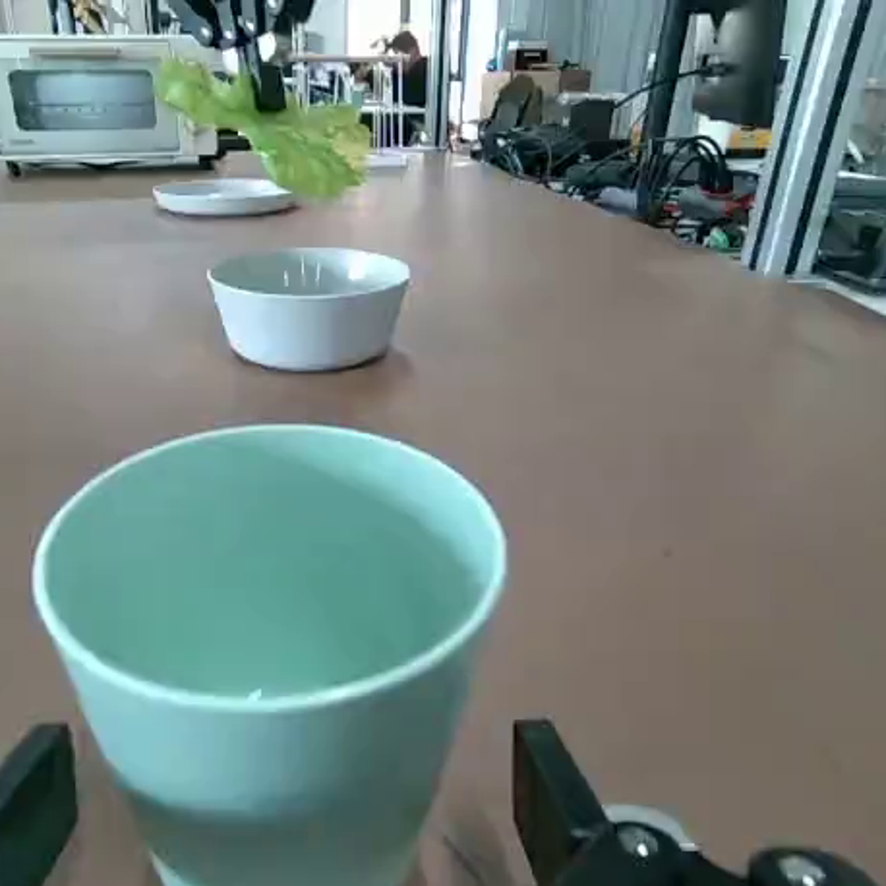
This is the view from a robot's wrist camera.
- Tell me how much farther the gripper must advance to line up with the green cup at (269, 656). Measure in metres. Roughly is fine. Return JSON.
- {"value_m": 0.02}
